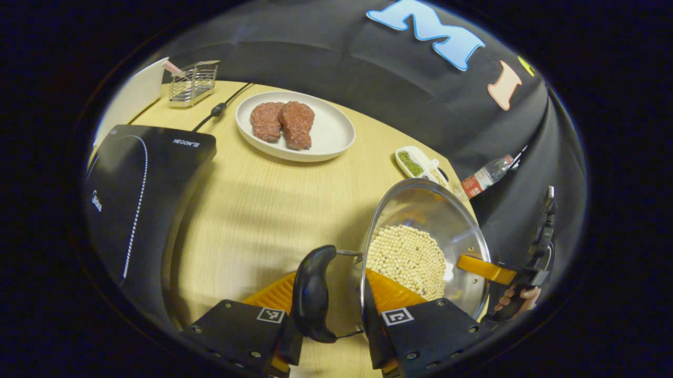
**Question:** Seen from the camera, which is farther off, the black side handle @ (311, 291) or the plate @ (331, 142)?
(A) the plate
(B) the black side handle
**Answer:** A

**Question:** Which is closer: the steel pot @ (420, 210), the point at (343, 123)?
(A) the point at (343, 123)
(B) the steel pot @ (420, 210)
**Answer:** B

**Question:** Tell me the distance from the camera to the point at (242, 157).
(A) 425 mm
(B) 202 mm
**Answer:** B

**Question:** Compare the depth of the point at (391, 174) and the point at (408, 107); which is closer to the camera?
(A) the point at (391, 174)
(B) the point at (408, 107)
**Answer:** A

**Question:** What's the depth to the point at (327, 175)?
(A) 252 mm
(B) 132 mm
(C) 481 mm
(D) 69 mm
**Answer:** A

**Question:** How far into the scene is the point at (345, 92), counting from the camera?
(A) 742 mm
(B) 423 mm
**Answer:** B

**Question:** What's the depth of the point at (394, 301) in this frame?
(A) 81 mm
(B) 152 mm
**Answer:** A

